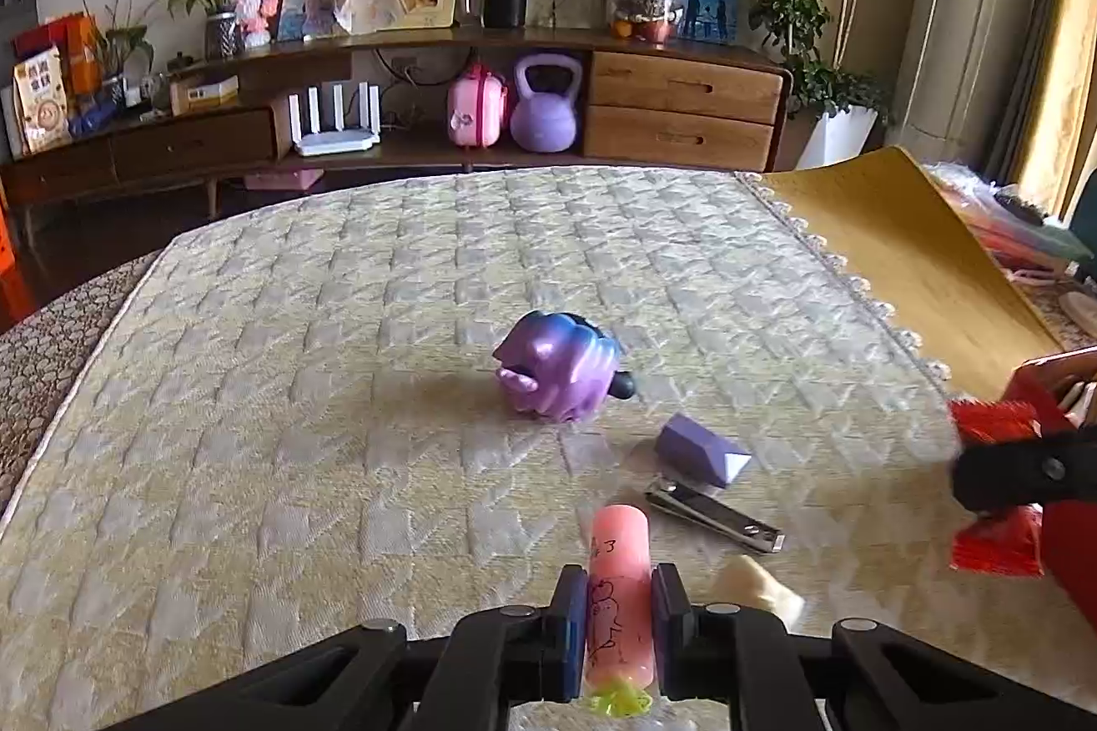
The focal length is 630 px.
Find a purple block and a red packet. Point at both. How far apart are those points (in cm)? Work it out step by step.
Purple block: pixel (686, 445), depth ≈ 26.6 cm
Red packet: pixel (1001, 543), depth ≈ 15.7 cm
Gap in the image plane ≈ 8.8 cm
Depth gap = 26.6 - 15.7 = 10.9 cm
Distance = sqrt(gap in the image plane^2 + depth gap^2) = sqrt(8.8^2 + 10.9^2) = 14.0 cm
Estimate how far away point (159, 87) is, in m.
1.252
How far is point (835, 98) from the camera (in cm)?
144.5
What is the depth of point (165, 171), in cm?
135.0
